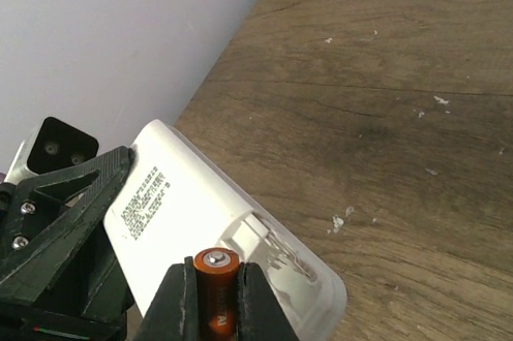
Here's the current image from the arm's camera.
Prompt: how far should the hand go to the side and up or down to be in front of the orange battery
Reply in plain English.
Response: Move 0.2 inches to the left and 0.4 inches up to align with the orange battery.

Prompt: For this image, determine the depth of the orange battery. Reply in plain English.
Response: Close to 3.5 inches.

